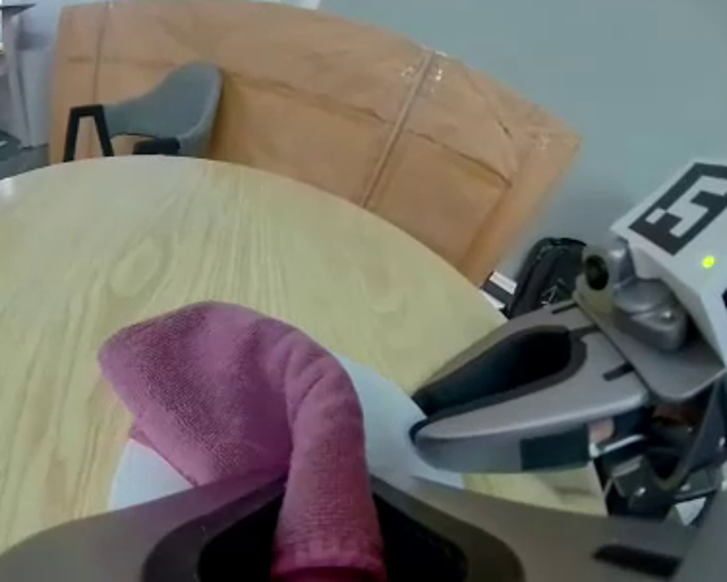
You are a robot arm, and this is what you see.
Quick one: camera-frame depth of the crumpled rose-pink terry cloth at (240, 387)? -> 11.1 centimeters
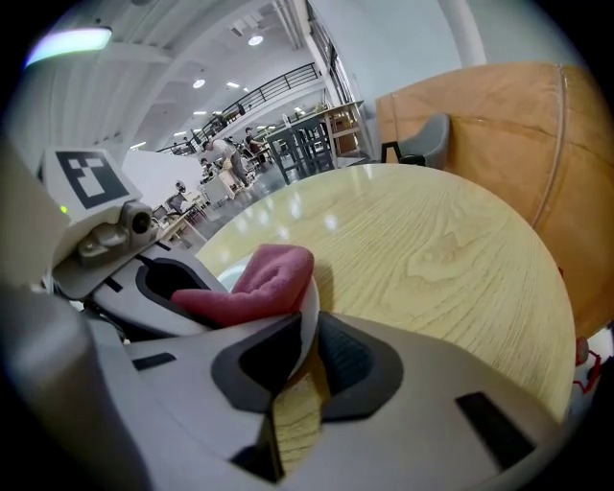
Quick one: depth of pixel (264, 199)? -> 41.0 centimeters
